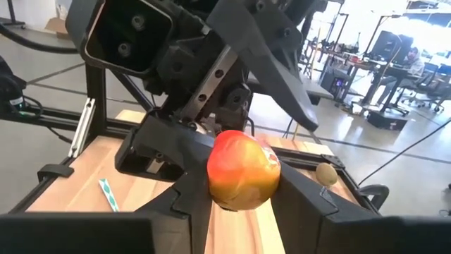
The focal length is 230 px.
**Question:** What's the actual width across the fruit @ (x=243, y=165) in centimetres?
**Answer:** 3

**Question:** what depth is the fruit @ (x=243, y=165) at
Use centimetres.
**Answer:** 8

